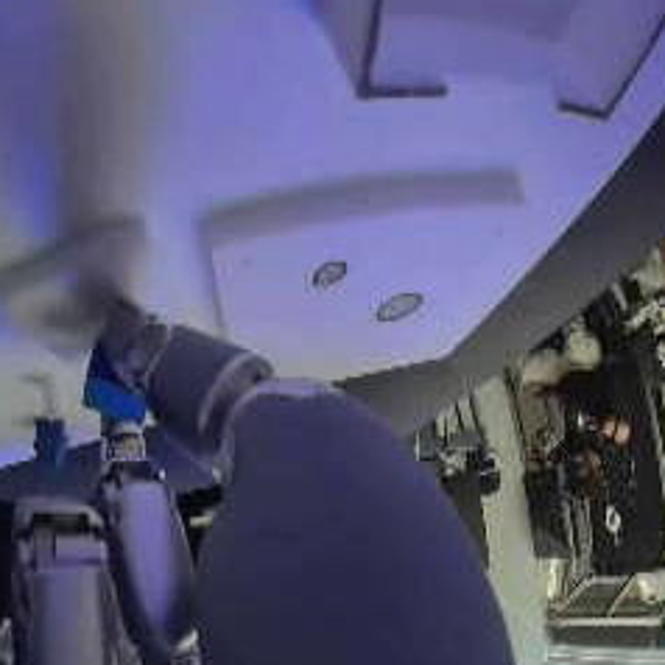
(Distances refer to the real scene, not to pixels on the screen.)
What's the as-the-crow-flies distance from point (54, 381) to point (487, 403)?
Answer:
about 2673 millimeters
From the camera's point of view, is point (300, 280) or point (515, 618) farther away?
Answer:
point (515, 618)
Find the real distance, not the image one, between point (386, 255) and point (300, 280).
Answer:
about 33 millimeters
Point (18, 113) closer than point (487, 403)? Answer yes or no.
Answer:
yes
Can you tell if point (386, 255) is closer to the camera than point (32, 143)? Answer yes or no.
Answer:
no
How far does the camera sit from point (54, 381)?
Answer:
about 145 millimeters
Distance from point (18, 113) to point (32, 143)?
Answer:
about 8 millimeters
